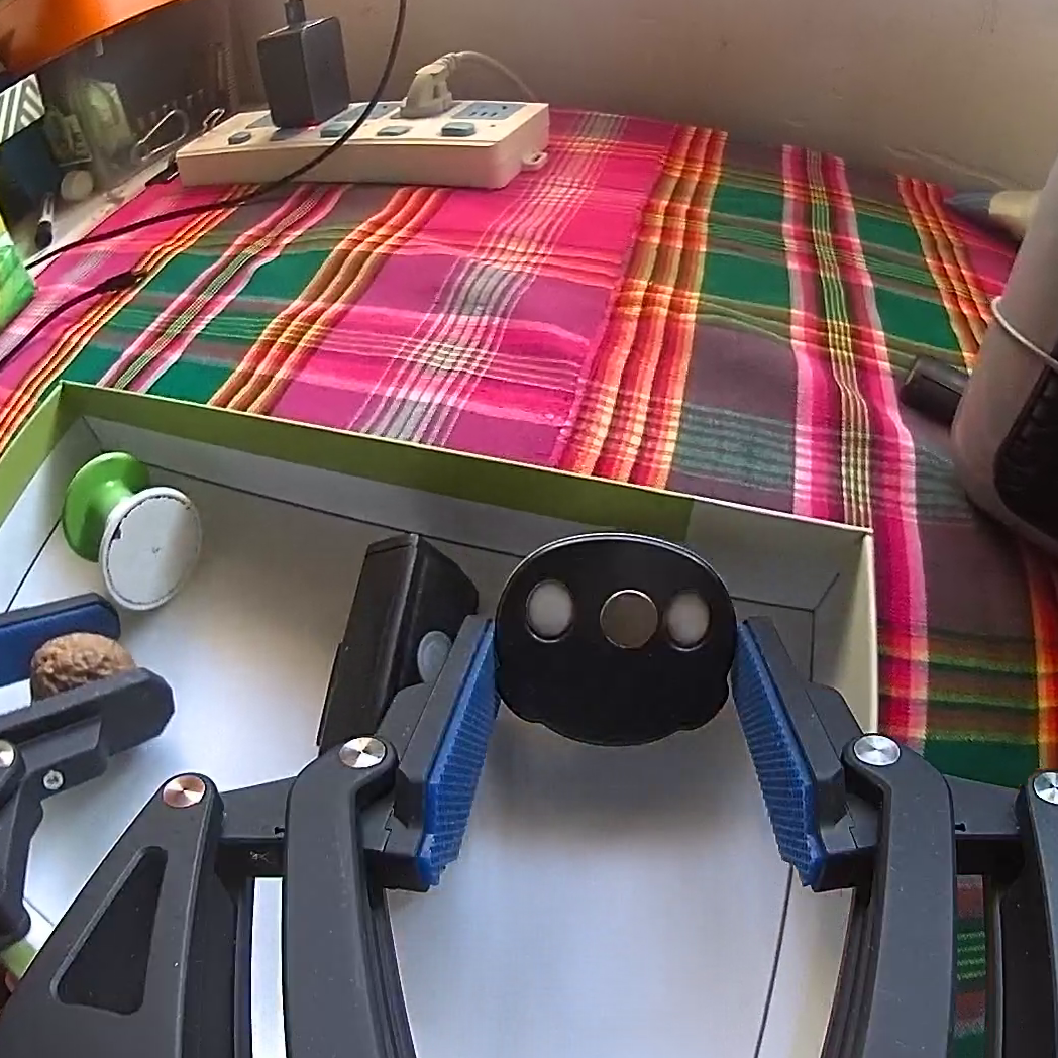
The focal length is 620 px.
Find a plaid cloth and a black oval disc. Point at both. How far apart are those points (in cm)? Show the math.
Plaid cloth: at (674, 307), depth: about 22.0 cm
Black oval disc: at (613, 680), depth: about 11.1 cm
Offset in the image plane: about 10.2 cm
Depth offset = 22.0 - 11.1 = 10.9 cm
Distance = sqrt(offset in the image plane^2 + depth offset^2) = sqrt(10.2^2 + 10.9^2) = 14.9 cm
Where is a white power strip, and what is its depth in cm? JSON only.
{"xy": [478, 142], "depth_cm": 26.9}
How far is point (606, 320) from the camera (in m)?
0.216
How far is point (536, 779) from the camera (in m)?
0.117
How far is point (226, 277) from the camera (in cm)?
23.7
